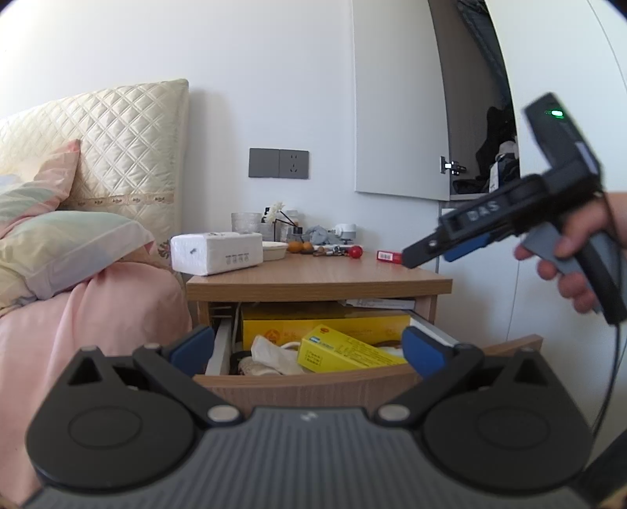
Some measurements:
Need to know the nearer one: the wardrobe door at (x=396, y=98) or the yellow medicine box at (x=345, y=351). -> yellow medicine box
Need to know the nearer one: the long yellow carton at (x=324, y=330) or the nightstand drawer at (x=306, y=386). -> nightstand drawer
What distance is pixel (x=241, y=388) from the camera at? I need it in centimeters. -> 18.2
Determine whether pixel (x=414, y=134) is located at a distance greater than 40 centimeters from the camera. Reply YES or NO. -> YES
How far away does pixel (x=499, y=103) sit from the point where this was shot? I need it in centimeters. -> 88.8
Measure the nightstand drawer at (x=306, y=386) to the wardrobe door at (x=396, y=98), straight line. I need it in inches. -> 36.4
